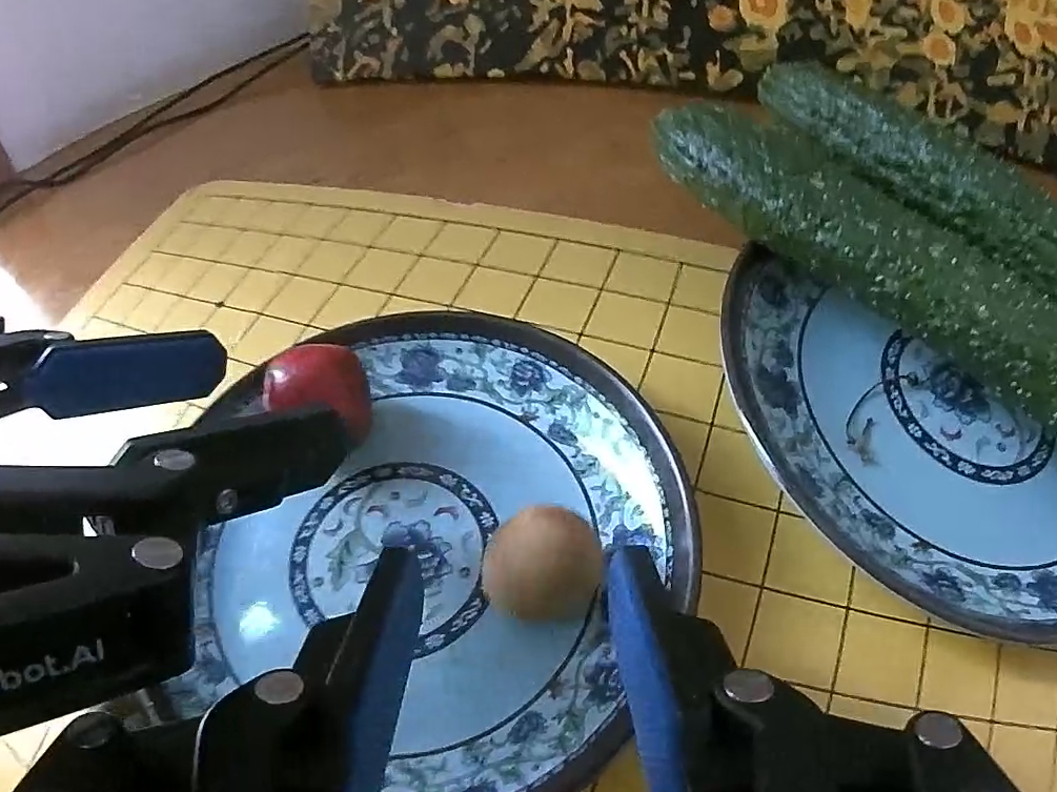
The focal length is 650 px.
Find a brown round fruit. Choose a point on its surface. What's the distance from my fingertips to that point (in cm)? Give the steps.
Where the fingertips would meet: pixel (524, 575), depth ≈ 12.9 cm
Brown round fruit: pixel (544, 563), depth ≈ 13.3 cm
Ahead = object depth − fingertip depth = 13.3 − 12.9 = 0.4 cm
Right of the fingertips ≈ 0.4 cm
Down from the fingertips ≈ -0.1 cm
Total distance = √(ahead² + right² + down²) = √(0.4² + 0.4² + (-0.1)²) = 0.6 cm
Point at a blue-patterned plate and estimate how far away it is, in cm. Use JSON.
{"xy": [958, 501], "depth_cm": 14.7}
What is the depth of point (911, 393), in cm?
17.1
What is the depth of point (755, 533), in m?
0.157
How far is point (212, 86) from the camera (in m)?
0.410
